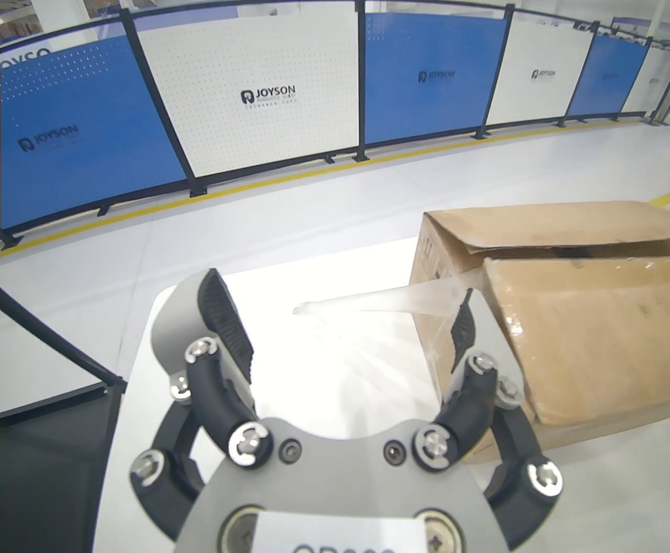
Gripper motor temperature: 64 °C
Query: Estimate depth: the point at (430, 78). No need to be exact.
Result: 2.1 metres
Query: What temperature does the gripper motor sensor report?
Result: 64 °C
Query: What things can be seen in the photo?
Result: A two-fingered gripper, a cardboard box, a white table, some clear plastic-like material, and blue and white panels in black frames.
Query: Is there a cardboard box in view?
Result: Yes, there is.
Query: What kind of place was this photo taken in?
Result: It looks like an indoor work area with a pale floor, closed off by a row of panels.
